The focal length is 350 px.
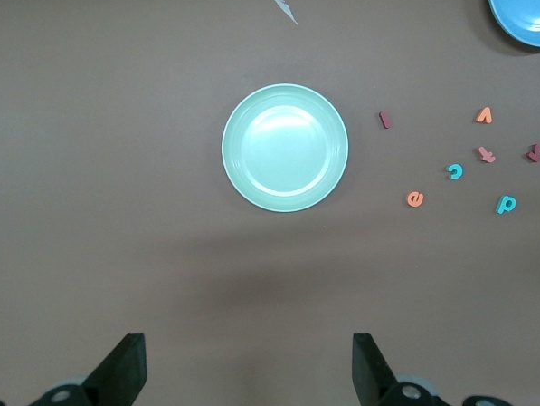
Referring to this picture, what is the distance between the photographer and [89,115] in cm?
56.1

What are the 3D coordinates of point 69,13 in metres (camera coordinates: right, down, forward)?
(-0.309, -0.291, 0.540)

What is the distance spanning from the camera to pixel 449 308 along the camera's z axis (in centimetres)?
61.1

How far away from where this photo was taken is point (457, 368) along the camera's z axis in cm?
62.6

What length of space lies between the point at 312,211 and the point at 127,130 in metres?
0.328

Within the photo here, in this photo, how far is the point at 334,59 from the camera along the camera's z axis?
1.813ft

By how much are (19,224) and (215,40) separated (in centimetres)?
44.4

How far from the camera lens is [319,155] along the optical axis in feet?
1.859

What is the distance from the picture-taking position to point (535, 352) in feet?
2.046

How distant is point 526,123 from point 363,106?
0.895 ft

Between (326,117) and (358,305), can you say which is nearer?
(326,117)

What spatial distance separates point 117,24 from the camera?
0.543 meters

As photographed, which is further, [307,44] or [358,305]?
[358,305]

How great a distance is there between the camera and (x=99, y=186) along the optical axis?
0.577 meters

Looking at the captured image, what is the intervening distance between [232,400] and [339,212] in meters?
0.394

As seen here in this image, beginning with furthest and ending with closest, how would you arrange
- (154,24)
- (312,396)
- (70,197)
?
(312,396), (70,197), (154,24)

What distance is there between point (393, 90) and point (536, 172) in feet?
0.927

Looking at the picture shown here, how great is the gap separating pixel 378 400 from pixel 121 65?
585 mm

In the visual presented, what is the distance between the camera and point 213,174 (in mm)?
576

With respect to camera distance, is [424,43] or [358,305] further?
[358,305]

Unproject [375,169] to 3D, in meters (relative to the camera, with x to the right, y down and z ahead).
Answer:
(0.175, -0.056, 0.577)

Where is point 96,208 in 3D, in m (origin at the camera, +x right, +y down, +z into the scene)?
(-0.289, 0.010, 0.582)

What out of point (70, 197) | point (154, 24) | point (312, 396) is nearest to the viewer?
point (154, 24)
